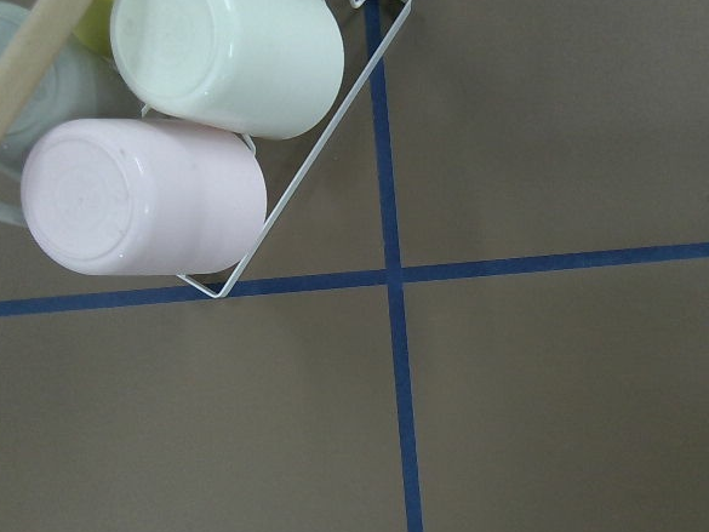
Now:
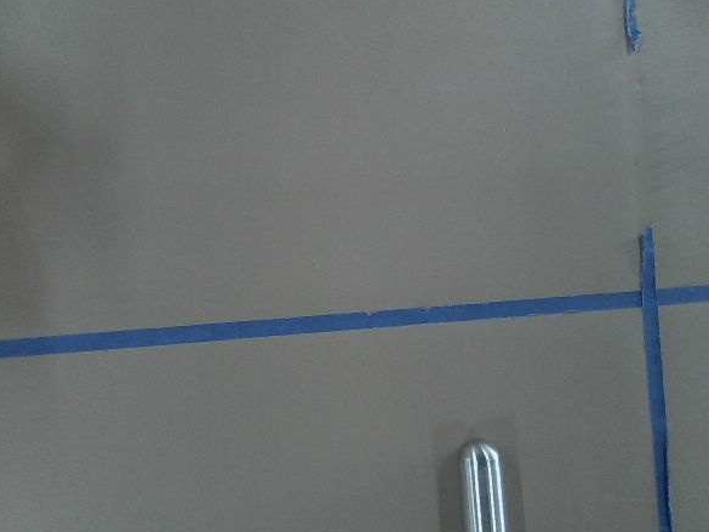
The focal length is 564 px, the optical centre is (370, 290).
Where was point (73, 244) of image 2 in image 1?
[502, 181]
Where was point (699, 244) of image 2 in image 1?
out of view
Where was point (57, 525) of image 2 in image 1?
[491, 422]
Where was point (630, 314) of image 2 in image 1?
out of view
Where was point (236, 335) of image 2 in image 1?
[642, 259]
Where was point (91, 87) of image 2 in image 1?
[515, 46]
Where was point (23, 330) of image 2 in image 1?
[461, 255]
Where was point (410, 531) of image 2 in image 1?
out of view
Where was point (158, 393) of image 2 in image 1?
[575, 309]
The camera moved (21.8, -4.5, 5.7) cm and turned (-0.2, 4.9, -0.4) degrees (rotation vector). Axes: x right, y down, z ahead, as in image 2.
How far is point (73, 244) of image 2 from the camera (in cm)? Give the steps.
Match in image 1: (502, 181)
Lens distortion: small
Without the rotation = (502, 181) rotated by (0.2, -4.9, 0.4) degrees = (453, 181)
Parallax in x = 453 - 73 = 380 px
Pixels from centre = 453 - 370 = 83 px
Depth = (focal length * move right - pixels from centre * move ahead) / parallax = (564 * 21.8 - 83 * 5.7) / 380 = (12295.2 - 473.1) / 380 = 11822.1 / 380 = 31.1 cm
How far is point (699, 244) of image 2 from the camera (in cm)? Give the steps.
Match in image 1: out of view, so can't triangulate
Depth by eye: about 33.7 cm
